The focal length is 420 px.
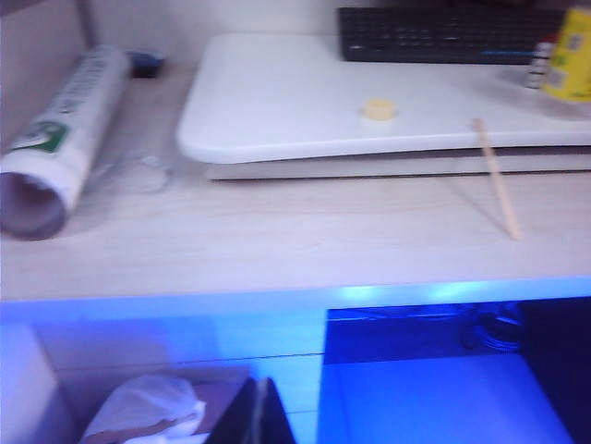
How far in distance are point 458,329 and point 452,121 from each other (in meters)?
0.95

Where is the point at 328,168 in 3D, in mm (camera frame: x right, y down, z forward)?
(27, -59, 451)

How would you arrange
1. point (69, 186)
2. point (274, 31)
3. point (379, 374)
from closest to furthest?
point (69, 186) → point (274, 31) → point (379, 374)

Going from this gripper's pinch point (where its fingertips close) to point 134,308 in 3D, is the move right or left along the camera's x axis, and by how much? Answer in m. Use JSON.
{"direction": "left", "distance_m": 0.121}

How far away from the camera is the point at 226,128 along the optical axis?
1.447ft

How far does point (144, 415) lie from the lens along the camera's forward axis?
1.834ft

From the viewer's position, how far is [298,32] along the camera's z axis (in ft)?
2.61

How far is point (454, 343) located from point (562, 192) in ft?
2.83

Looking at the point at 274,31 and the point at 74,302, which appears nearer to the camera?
the point at 74,302

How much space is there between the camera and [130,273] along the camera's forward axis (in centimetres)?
33.9

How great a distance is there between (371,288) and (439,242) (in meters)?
0.09

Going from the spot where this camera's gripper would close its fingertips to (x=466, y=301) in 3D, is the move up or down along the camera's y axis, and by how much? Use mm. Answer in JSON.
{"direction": "down", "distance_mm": 28}

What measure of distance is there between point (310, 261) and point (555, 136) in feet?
1.00

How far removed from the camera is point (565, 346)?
3.340 ft

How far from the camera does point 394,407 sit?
105.4cm

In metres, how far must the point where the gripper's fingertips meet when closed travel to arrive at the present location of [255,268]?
0.25

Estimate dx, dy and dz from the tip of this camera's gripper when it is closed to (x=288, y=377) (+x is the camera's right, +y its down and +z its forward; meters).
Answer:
(-0.015, 0.211, 0.582)

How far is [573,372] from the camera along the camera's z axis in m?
0.99

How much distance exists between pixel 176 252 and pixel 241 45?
47.7 centimetres

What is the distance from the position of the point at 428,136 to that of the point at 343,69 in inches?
9.22

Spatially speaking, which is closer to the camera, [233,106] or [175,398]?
[233,106]

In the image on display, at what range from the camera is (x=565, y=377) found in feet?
3.33

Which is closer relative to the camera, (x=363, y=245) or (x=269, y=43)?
(x=363, y=245)

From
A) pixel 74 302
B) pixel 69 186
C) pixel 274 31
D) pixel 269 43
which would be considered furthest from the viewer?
pixel 274 31

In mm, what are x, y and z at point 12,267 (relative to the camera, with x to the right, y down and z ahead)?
(-235, 36, 340)

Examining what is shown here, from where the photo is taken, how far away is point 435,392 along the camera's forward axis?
108.9 centimetres

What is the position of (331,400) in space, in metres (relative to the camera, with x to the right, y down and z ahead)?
(0.070, 0.448, 1.062)
